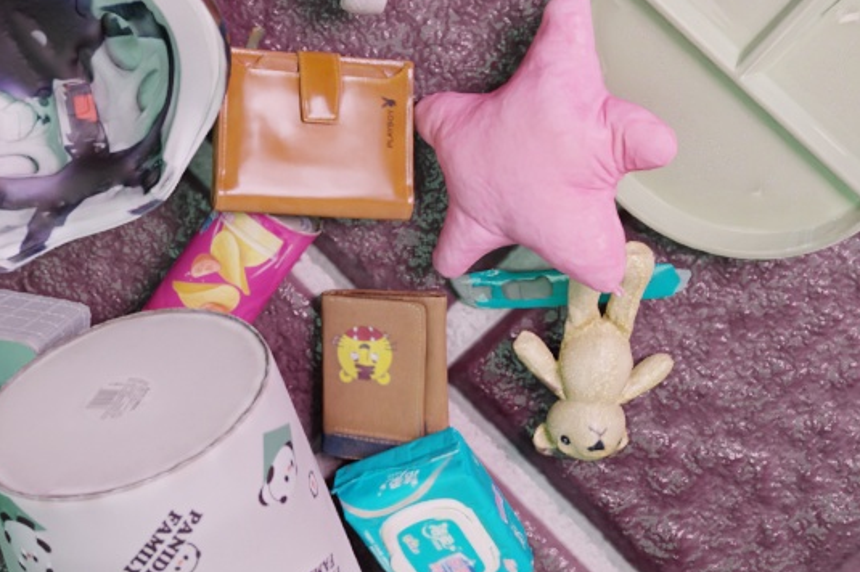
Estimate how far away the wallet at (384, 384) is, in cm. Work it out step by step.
Opposite edges: (362, 289), (362, 458)
True span ≈ 11.5 cm
Span in pixels = 458 − 289 = 169 px
Focal length ≈ 1480 px
Depth = focal length × true span / span in pixels = 1480 × 11.5 / 169 = 100.7 cm
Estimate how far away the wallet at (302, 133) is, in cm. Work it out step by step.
Opposite edges: (215, 136), (414, 136)
True span ≈ 12.8 cm
Span in pixels = 414 − 215 = 199 px
Depth = focal length × true span / span in pixels = 1480 × 12.8 / 199 = 95.2 cm
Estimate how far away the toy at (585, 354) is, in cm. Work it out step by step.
Opposite edges: (626, 243), (625, 448)
True span ≈ 13.2 cm
Span in pixels = √((626 − 625)² + (448 − 243)²) = 205 px
Depth = focal length × true span / span in pixels = 1480 × 13.2 / 205 = 95.3 cm
